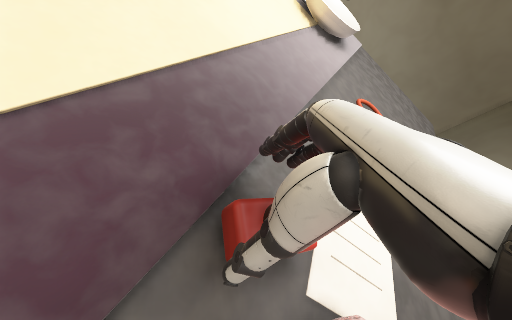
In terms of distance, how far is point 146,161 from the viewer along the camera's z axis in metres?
0.248

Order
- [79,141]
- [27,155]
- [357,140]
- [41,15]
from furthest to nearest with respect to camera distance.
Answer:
[41,15], [79,141], [27,155], [357,140]

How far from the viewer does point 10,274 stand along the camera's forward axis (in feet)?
0.512

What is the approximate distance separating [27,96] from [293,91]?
0.482 m

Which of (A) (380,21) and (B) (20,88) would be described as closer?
(B) (20,88)

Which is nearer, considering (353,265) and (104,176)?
(104,176)

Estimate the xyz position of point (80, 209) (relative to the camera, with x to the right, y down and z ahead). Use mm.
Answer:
(-178, 50, 195)

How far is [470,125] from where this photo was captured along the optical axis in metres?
2.689

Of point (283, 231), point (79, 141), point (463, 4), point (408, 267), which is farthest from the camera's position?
point (463, 4)

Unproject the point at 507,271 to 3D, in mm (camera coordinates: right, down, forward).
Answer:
(64, 28, 49)

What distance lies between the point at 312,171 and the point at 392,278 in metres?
0.471

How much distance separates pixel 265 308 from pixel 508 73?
3966 millimetres

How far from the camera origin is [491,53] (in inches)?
92.74

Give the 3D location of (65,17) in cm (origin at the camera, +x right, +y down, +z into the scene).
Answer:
(-27.1, -20.3, 27.4)

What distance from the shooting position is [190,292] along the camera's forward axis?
22.5cm

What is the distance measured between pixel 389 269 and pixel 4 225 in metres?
0.594

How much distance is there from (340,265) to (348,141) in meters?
0.340

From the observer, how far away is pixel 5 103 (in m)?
0.198

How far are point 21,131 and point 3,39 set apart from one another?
0.403 feet

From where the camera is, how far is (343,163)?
97 millimetres

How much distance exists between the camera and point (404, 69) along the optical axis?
2852 millimetres

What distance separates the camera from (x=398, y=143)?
0.267 feet

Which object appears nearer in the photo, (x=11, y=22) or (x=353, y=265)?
(x=11, y=22)
